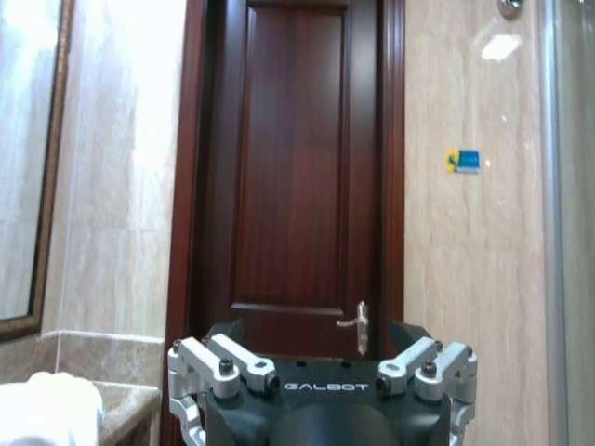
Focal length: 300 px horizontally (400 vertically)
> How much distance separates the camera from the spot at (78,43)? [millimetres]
~1095 millimetres.
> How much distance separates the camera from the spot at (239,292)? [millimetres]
~1133 millimetres.
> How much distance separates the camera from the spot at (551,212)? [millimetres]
~1037 millimetres.
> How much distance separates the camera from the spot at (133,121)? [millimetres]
~1092 millimetres.
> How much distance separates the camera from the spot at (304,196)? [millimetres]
~1163 millimetres.
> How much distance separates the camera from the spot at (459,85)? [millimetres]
~1098 millimetres.
